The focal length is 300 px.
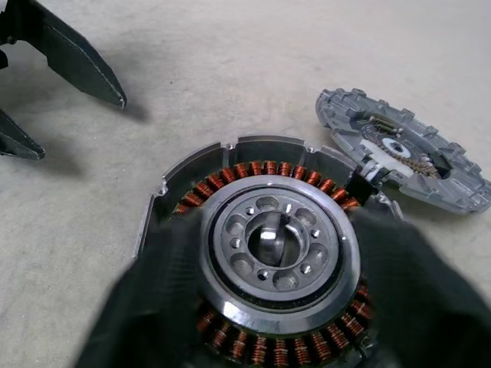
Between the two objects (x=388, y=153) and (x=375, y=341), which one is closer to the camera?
(x=375, y=341)

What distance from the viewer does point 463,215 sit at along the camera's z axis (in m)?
0.149

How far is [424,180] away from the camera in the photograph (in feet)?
0.413

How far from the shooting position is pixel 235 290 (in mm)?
97

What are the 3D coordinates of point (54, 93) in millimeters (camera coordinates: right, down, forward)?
(-117, -58, 187)

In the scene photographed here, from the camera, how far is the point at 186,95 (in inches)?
7.63

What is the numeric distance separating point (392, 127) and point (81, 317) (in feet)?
0.570

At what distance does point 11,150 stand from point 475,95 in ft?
0.929

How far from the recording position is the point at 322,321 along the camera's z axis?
9.2 centimetres

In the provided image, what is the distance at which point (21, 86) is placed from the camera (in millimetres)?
189

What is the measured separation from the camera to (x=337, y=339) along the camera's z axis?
90mm

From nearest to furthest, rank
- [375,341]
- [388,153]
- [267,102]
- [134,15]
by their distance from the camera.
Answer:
[375,341]
[388,153]
[267,102]
[134,15]

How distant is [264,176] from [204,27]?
0.186 meters

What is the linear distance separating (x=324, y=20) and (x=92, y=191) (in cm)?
25.0

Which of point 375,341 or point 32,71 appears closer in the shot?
point 375,341

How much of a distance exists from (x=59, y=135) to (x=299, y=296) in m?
0.151

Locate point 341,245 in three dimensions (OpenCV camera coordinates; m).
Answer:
(0.035, 0.021, 0.108)

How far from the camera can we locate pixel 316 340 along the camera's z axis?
0.298 ft

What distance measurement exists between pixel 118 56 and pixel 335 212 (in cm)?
19.3

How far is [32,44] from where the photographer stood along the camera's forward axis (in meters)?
0.172

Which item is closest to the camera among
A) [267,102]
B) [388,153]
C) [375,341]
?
[375,341]

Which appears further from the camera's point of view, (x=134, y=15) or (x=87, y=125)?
(x=134, y=15)

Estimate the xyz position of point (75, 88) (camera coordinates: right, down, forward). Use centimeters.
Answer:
(-10.6, -6.2, 19.2)
